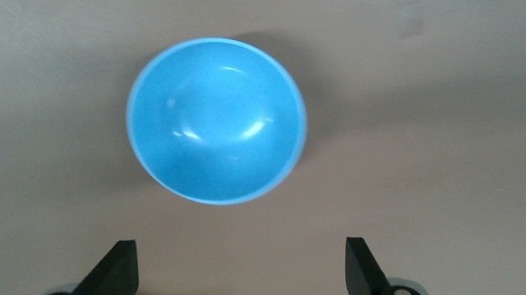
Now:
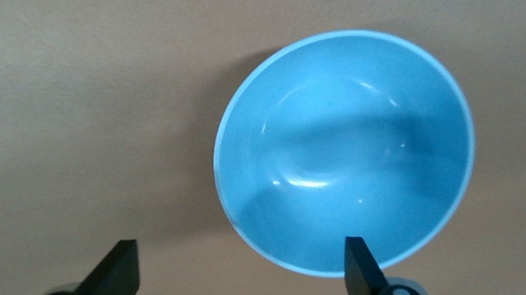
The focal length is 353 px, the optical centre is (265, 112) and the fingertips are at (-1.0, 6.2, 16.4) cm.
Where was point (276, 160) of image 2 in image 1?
[183, 125]
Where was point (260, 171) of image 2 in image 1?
[170, 132]
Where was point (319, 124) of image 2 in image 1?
[216, 102]
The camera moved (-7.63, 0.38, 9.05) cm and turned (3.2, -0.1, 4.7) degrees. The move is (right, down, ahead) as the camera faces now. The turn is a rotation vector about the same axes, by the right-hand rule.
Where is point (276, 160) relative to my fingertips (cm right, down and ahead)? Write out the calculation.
Match in image 1: (183, 125)
Lens distortion: small
Corrected for the turn = (183, 125) rotated by (-3.2, 0.1, -4.7) degrees = (185, 151)
Shift in x = 185 - 276 = -91 px
Pixels from centre = 185 - 265 = -80 px
Depth = (focal length · move right - pixels from centre · move ahead) / shift = (353 · (-7.63) - (-80) · 9.05) / (-91) = (-2693.39 - (-724)) / (-91) = -1969.39 / (-91) = 21.6 cm
Right of the camera = (x - centre x) · depth / focal length = (276 - 265) · 21.6 / 353 = 0.7 cm
Down from the camera = (y - centre y) · depth / focal length = (160 - 112) · 21.6 / 353 = 2.9 cm
Offset = (right, down, depth) - fingertips = (0.7, 2.9, 21.6) - (-1.0, 6.2, 16.4) = (1.7, -3.3, 5.2) cm
If I closed now, would that point be between the fingertips? no
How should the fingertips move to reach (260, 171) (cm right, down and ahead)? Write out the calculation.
Match in image 1: (170, 132)
Lens distortion: small
Corrected for the turn = (170, 132) rotated by (-3.2, 0.1, -4.7) degrees = (173, 160)
Shift in x = 173 - 260 = -87 px
Pixels from centre = 173 - 265 = -92 px
Depth = (focal length · move right - pixels from centre · move ahead) / shift = (353 · (-7.63) - (-92) · 9.05) / (-87) = (-2693.39 - (-832.6)) / (-87) = -1860.79 / (-87) = 21.4 cm
Right of the camera = (x - centre x) · depth / focal length = (260 - 265) · 21.4 / 353 = -0.3 cm
Down from the camera = (y - centre y) · depth / focal length = (171 - 112) · 21.4 / 353 = 3.6 cm
Offset = (right, down, depth) - fingertips = (-0.3, 3.6, 21.4) - (-1.0, 6.2, 16.4) = (0.7, -2.6, 5.0) cm
If I closed now, would that point be between the fingertips? no
